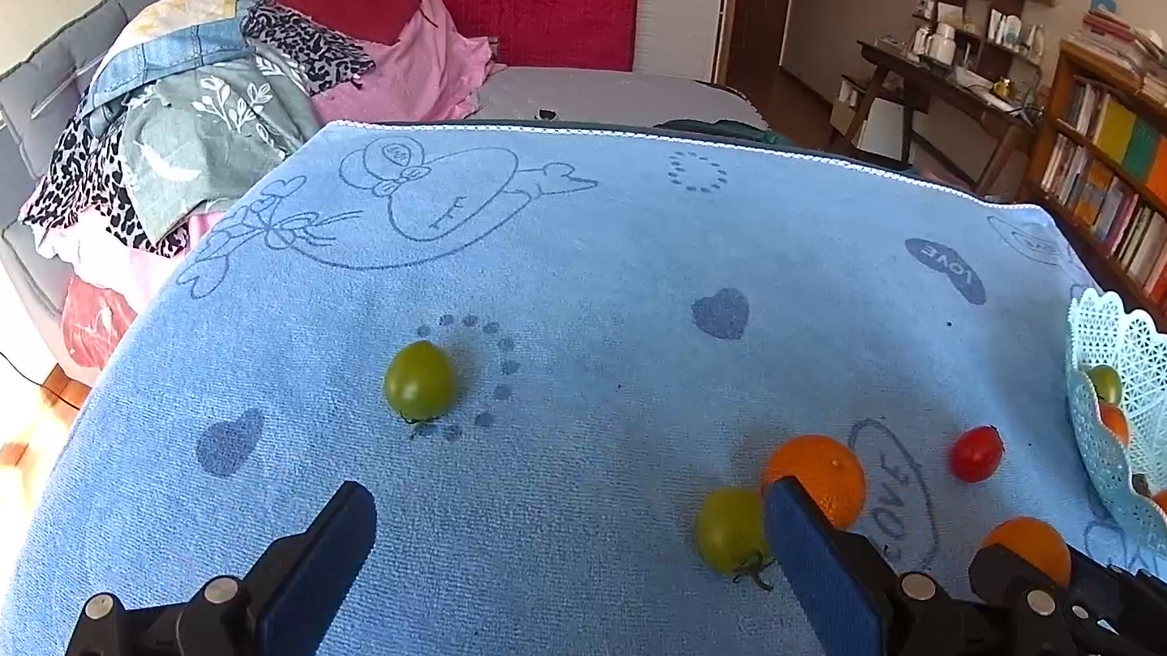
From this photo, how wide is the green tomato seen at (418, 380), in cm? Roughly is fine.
3 cm
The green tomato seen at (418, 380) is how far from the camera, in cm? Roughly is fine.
18 cm from the camera.
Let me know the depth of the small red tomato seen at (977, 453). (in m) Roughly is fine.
The depth is 0.16 m.
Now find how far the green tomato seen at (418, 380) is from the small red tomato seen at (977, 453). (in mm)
I get 239 mm.
